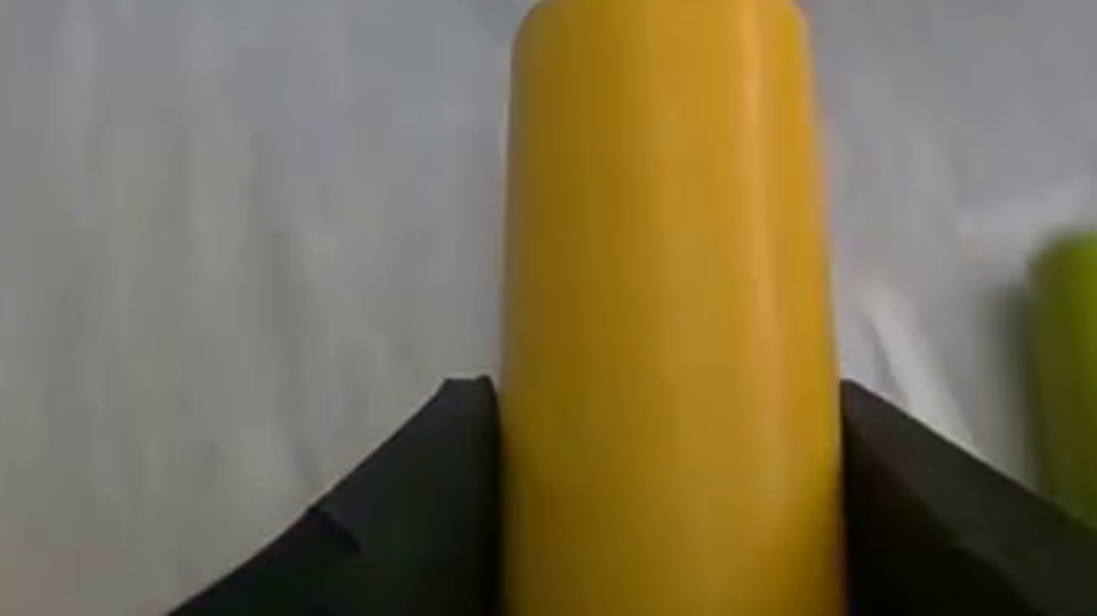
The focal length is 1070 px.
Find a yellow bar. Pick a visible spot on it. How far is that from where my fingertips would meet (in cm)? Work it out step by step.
Where the fingertips would meet: at (649, 425), depth ≈ 10.9 cm
Yellow bar: at (670, 426), depth ≈ 8.2 cm
Forward = object depth - fingertip depth = 8.2 - 10.9 = -2.7 cm
Right of the fingertips ≈ -0.1 cm
Down from the fingertips ≈ -0.4 cm
Total distance = √(forward² + right² + down²) = √((-2.7)² + (-0.1)² + (-0.4)²) = 2.7 cm
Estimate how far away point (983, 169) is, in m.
0.131
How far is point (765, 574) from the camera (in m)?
0.079
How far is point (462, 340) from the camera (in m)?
0.126
